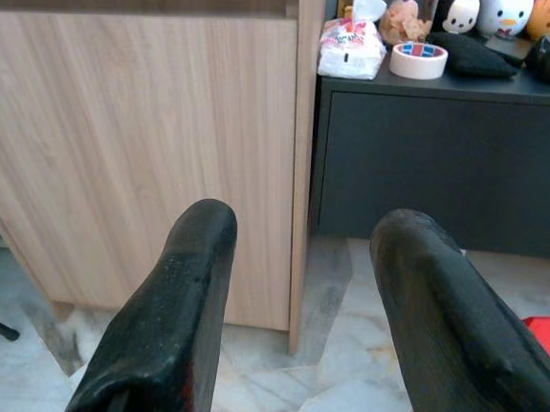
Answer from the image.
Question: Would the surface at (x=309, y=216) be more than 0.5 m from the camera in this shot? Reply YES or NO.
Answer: YES

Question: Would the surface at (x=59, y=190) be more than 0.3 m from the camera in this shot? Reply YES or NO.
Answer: YES

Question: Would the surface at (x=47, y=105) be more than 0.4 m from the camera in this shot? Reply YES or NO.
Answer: YES

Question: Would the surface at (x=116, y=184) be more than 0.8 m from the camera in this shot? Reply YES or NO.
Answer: NO

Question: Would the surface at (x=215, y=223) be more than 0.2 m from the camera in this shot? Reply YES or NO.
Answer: NO

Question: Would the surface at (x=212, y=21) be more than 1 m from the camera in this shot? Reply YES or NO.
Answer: NO

